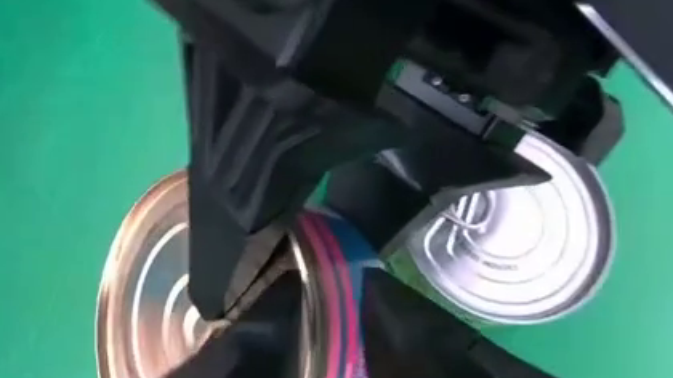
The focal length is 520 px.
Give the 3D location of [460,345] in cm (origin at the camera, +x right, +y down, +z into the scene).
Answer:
(1.8, 2.3, 7.6)

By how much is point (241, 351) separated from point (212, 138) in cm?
5.5

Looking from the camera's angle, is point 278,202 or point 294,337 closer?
point 294,337

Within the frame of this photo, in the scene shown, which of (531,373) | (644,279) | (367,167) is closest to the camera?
(531,373)

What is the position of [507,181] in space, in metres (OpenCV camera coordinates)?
(0.046, -0.002, 0.146)

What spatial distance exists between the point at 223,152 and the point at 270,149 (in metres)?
0.01

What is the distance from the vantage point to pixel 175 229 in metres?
0.15

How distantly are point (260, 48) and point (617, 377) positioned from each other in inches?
8.50

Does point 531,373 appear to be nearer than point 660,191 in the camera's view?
Yes

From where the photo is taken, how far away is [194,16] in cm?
9.5

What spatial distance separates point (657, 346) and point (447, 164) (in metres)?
0.16

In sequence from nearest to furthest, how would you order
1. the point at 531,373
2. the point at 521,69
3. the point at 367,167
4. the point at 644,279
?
the point at 531,373
the point at 521,69
the point at 367,167
the point at 644,279

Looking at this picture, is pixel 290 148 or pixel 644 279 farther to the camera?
pixel 644 279

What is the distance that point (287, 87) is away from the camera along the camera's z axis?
87 millimetres

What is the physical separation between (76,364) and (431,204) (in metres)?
0.15

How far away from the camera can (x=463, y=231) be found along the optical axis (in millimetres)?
209

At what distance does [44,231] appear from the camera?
0.706 feet

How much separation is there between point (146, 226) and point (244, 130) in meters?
0.06

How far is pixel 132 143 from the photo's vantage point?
236mm

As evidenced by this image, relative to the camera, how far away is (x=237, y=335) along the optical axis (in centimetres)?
7.3

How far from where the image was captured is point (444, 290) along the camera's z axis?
0.20 meters

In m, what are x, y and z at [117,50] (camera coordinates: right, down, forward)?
(-0.110, -0.070, 0.253)

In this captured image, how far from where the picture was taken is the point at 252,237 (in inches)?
4.33
